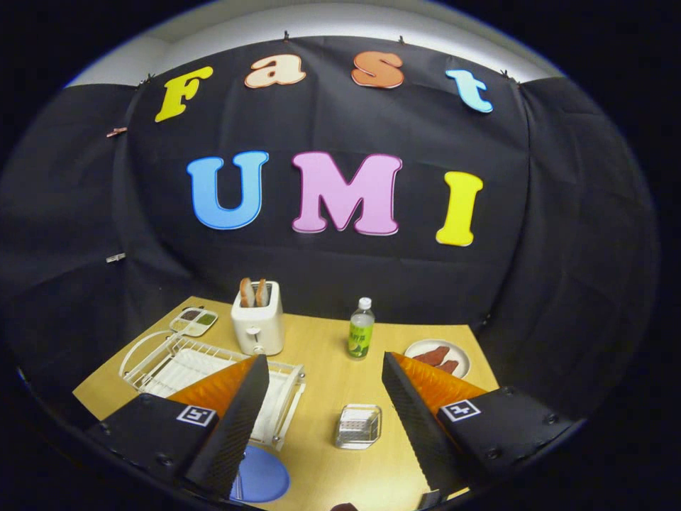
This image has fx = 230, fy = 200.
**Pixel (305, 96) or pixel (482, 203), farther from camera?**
Pixel (482, 203)

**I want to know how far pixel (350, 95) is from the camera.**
616 mm

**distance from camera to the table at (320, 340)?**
668 mm

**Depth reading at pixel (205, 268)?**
818 mm

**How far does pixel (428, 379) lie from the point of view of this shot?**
98 mm

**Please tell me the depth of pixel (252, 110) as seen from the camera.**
630 mm

